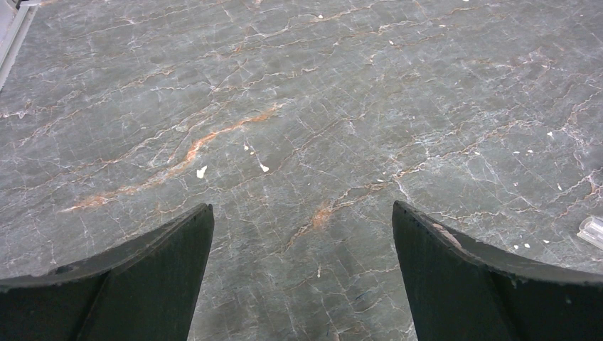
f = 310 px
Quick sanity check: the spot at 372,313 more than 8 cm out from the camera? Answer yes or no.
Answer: Yes.
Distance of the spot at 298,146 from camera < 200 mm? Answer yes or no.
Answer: No.
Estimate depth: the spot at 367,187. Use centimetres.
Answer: 22.0 cm.
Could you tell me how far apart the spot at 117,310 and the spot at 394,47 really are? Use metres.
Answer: 0.294 m.
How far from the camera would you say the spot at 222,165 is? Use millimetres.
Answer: 232 mm.
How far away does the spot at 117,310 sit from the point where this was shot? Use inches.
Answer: 2.9 in.
